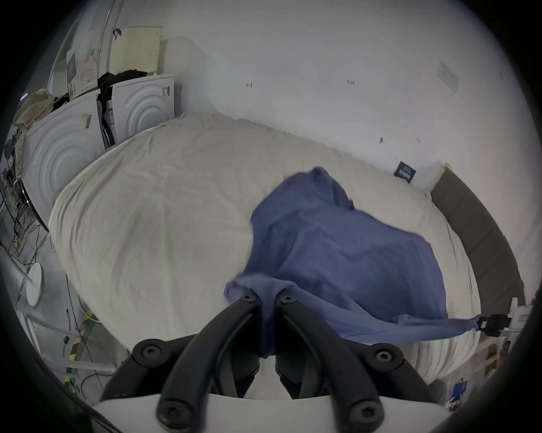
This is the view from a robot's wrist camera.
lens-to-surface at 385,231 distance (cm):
41.4
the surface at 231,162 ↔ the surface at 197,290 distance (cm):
40.4
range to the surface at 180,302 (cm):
20.7
